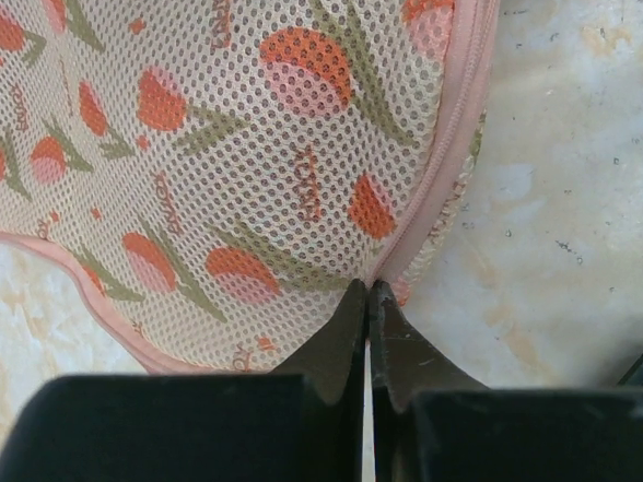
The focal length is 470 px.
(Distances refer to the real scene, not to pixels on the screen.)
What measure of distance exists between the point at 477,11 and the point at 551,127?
67 mm

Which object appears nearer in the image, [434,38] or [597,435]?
[597,435]

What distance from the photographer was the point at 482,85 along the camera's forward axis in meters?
0.116

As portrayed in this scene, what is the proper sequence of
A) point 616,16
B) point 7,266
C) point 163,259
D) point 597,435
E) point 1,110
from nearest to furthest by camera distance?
point 597,435 → point 616,16 → point 163,259 → point 1,110 → point 7,266

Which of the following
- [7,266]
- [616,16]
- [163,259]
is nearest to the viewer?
[616,16]

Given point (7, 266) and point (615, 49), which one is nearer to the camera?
point (615, 49)

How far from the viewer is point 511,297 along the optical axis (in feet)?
0.559

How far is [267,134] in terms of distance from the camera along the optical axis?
14.2 centimetres

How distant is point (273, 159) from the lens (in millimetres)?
144

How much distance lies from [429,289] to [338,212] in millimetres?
63

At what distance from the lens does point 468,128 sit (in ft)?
0.394

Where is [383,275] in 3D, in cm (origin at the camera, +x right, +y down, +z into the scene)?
(1.9, 1.1, 14.3)

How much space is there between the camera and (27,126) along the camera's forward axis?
0.702 ft

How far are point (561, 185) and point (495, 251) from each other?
3.3 cm

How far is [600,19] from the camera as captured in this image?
147 mm

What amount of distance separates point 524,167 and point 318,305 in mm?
88

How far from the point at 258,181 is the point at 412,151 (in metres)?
0.050

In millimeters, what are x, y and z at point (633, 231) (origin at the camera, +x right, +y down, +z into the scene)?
(106, -3, 149)

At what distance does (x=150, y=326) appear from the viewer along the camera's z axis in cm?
20.3

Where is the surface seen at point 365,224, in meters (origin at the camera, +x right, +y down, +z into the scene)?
(0.013, -0.005, 0.139)

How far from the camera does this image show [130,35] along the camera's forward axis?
0.519 feet

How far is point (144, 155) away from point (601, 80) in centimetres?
15.9

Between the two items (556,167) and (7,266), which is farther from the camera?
(7,266)
